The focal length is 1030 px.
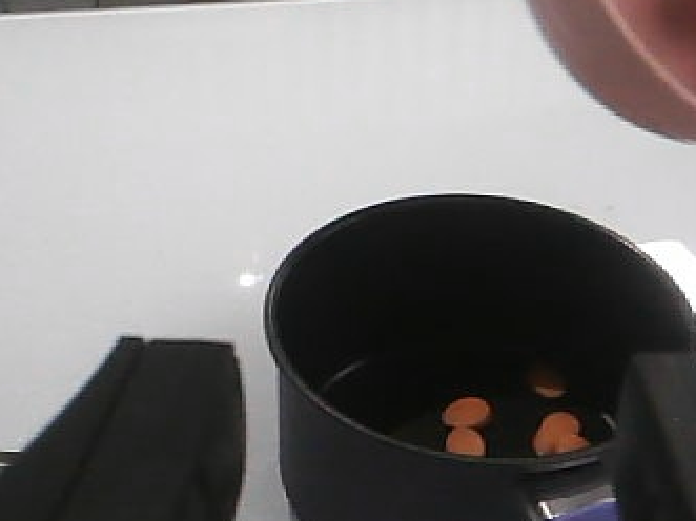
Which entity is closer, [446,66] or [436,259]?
[436,259]

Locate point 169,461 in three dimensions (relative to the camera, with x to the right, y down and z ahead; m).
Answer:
(-0.015, 0.017, 0.091)

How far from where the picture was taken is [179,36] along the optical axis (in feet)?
2.73

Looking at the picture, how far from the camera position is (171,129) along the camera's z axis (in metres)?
0.70

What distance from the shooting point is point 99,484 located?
88 mm

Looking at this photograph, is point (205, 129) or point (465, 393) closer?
point (465, 393)

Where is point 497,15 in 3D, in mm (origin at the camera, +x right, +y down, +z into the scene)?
(131, -216, 889)

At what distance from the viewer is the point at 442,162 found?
675mm

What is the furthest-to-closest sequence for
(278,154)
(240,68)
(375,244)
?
(240,68) → (278,154) → (375,244)

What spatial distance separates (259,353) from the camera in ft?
1.69

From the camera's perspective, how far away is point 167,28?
846mm

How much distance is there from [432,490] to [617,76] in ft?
0.52

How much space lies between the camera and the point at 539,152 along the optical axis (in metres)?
0.69

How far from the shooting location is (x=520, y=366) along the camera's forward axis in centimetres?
49.7

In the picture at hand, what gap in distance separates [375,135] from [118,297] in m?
0.23

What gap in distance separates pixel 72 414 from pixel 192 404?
0.01 m

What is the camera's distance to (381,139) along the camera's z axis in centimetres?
70.0

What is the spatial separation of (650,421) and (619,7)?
0.26 metres

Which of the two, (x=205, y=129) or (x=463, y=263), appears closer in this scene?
(x=463, y=263)

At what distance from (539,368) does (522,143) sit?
0.25 metres

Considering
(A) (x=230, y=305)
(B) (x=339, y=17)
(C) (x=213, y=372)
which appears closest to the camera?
(C) (x=213, y=372)

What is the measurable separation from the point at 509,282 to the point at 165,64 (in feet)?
1.34

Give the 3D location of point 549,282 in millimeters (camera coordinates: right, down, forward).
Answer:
(92, 10, 468)
